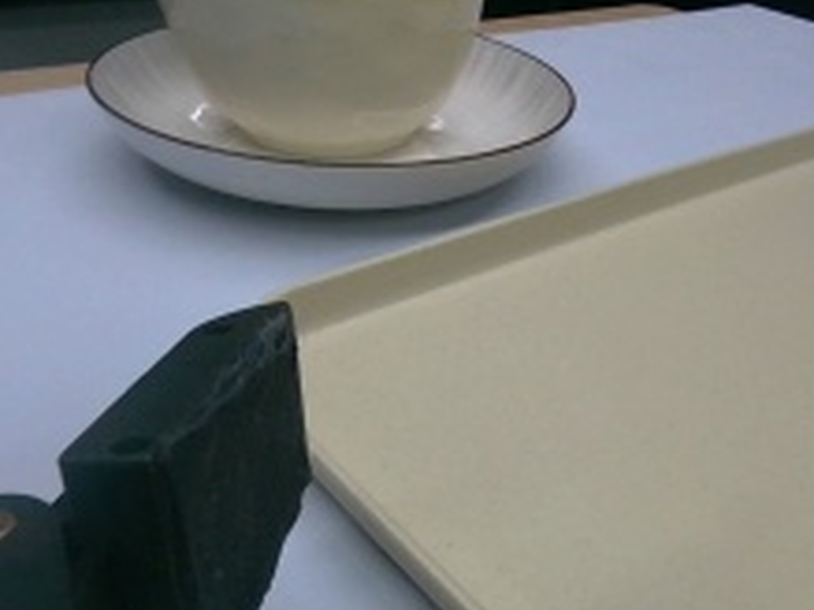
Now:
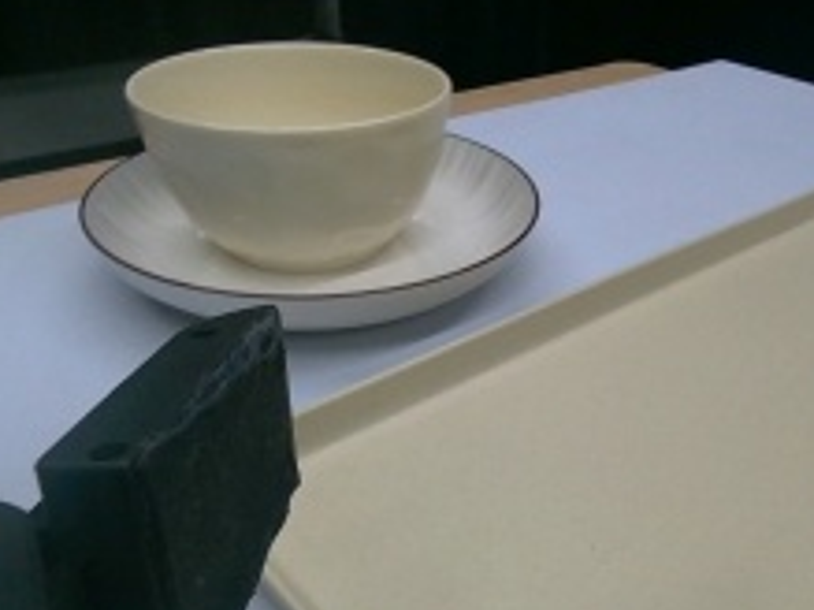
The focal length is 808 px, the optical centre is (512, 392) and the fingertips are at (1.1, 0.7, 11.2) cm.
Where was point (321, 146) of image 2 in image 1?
[349, 6]
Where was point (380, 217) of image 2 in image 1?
[406, 101]
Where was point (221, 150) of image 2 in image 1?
[241, 8]
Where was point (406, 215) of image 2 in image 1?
[432, 106]
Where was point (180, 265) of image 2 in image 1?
[192, 135]
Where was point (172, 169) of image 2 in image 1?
[187, 35]
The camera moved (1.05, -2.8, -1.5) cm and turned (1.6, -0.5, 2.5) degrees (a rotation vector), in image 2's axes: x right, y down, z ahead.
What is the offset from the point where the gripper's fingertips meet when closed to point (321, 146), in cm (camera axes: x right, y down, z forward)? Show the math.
Same point in image 1: (349, 6)
Lens distortion: small
Without the rotation = (349, 6) rotated by (-1.6, 0.5, -2.5) degrees = (342, 41)
Parallax in y = 41 − 146 = -105 px
Pixels from centre = 41 − 392 = -351 px
Depth = (focal length × move down − pixels from centre × move ahead) / parallax = (808 × (-2.8) − (-351) × (-1.5)) / (-105) = (-2262.4 − 526.5) / (-105) = -2788.9 / (-105) = 26.6 cm
Right of the camera = (x − centre x) × depth / focal length = (321 − 512) × 26.6 / 808 = -6.3 cm
Down from the camera = (y − centre y) × depth / focal length = (146 − 392) × 26.6 / 808 = -8.1 cm
From the fingertips = (right, down, depth) − fingertips = (-6.3, -8.1, 26.6) − (1.1, 0.7, 11.2) = (-7.4, -8.8, 15.4) cm
Would the fingertips close on that exact spot? no
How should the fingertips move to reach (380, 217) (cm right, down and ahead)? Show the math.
Same point in image 1: (406, 101)
Lens distortion: small
Without the rotation = (406, 101) rotated by (-1.6, 0.5, -2.5) degrees = (402, 131)
Parallax in y = 131 − 217 = -86 px
Pixels from centre = 131 − 392 = -261 px
Depth = (focal length × move down − pixels from centre × move ahead) / parallax = (808 × (-2.8) − (-261) × (-1.5)) / (-86) = (-2262.4 − 391.5) / (-86) = -2653.9 / (-86) = 30.9 cm
Right of the camera = (x − centre x) × depth / focal length = (380 − 512) × 30.9 / 808 = -5.0 cm
Down from the camera = (y − centre y) × depth / focal length = (217 − 392) × 30.9 / 808 = -6.7 cm
From the fingertips = (right, down, depth) − fingertips = (-5.0, -6.7, 30.9) − (1.1, 0.7, 11.2) = (-6.1, -7.4, 19.7) cm
Would the fingertips close on that exact spot? no
